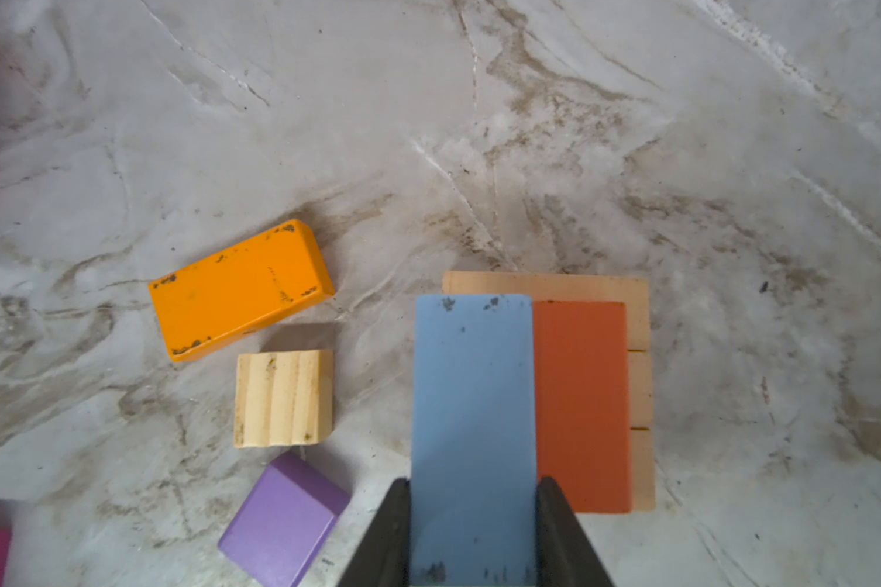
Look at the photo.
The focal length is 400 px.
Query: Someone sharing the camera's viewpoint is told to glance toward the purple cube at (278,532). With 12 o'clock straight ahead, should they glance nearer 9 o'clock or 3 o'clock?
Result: 9 o'clock
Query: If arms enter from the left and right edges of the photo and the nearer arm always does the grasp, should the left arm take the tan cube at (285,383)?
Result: yes
